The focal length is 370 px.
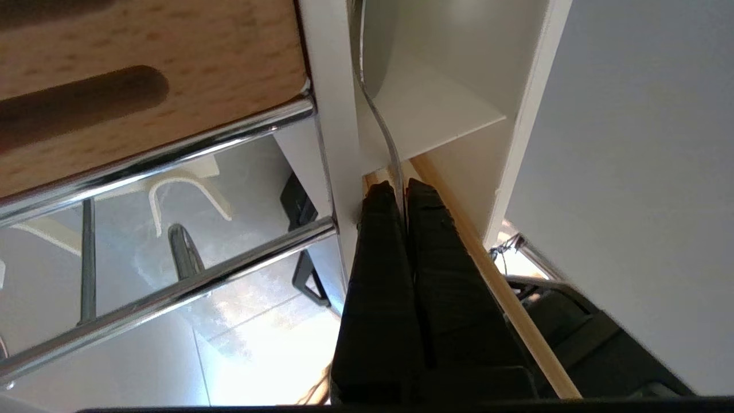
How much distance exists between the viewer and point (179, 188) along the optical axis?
2.404ft

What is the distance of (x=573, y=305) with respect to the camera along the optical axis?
511 mm

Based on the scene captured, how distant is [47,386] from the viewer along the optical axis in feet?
1.083

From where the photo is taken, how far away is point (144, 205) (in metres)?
0.718

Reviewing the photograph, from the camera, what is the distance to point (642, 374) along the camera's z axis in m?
0.388

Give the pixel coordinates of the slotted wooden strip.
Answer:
[143, 69]

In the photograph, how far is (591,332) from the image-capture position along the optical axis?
452 millimetres

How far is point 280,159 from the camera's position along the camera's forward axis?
0.815 metres

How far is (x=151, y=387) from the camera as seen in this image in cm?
51.4
